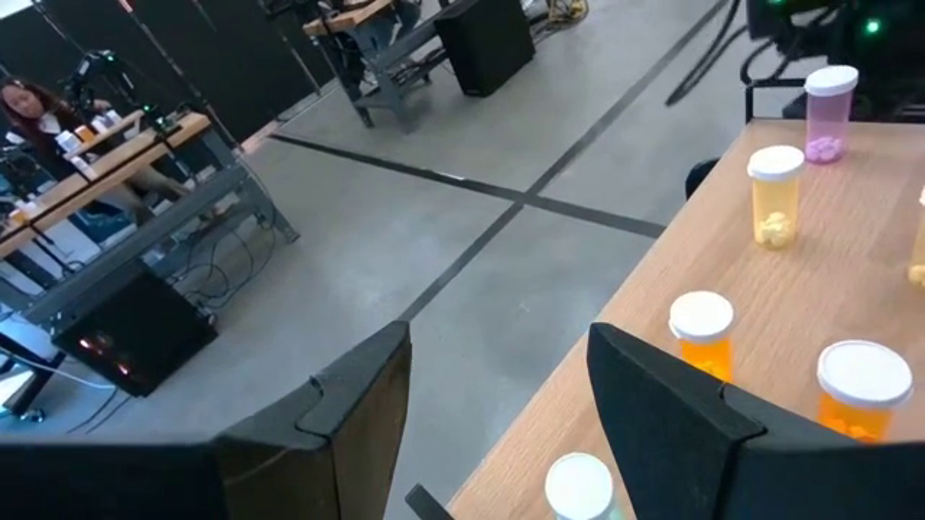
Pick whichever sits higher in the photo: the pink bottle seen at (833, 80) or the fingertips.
The pink bottle seen at (833, 80)
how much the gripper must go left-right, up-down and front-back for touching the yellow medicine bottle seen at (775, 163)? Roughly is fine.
Right 164 millimeters / up 19 millimeters / forward 169 millimeters
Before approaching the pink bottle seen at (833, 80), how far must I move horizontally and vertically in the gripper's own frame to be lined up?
Right 224 millimeters / up 65 millimeters
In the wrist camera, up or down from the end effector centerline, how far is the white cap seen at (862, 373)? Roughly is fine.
Down 41 millimeters
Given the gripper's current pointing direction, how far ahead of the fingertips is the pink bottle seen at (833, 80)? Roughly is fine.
222 millimeters
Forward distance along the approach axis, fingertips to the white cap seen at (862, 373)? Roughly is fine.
50 millimeters
